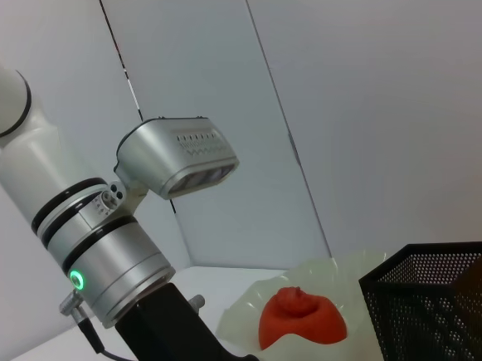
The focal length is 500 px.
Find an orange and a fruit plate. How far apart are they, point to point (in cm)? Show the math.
Orange: pixel (301, 318), depth ~ 49.7 cm
Fruit plate: pixel (348, 275), depth ~ 59.0 cm
Difference across the image ~ 7.3 cm
Depth difference = 59.0 - 49.7 = 9.3 cm
Straight-line distance = sqrt(difference across the image**2 + depth difference**2) = sqrt(7.3**2 + 9.3**2) = 11.8 cm
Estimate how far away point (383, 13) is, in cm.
53.8
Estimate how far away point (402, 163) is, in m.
0.578
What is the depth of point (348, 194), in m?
0.656
